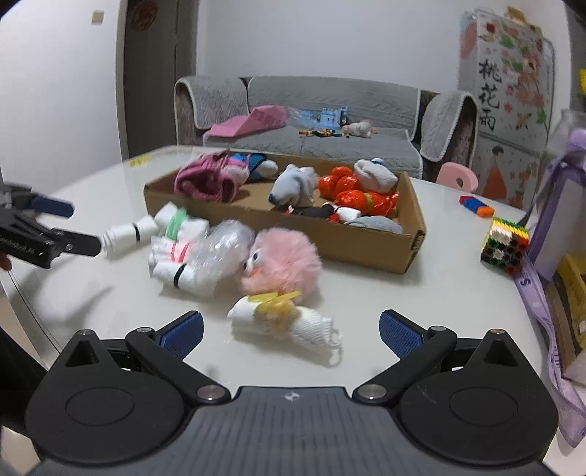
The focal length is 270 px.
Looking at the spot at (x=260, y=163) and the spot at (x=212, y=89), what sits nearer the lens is the spot at (x=260, y=163).
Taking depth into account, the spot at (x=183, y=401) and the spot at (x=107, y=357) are 3 cm apart.
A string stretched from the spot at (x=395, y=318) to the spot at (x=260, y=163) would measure 37 cm.
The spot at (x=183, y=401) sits 5 cm from the camera.
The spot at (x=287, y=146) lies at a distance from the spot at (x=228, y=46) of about 124 cm.
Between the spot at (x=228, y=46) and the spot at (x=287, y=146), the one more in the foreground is the spot at (x=287, y=146).
